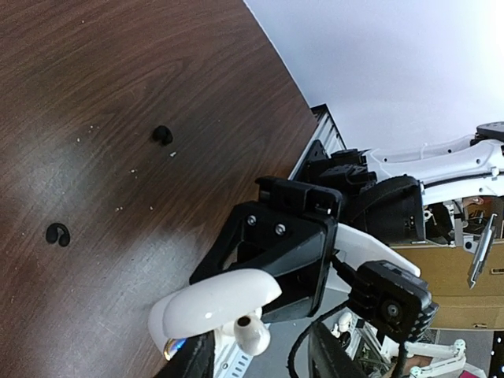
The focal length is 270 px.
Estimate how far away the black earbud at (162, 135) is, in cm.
33.4
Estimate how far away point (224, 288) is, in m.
0.10
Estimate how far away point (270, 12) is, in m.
0.51
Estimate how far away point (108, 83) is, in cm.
26.8
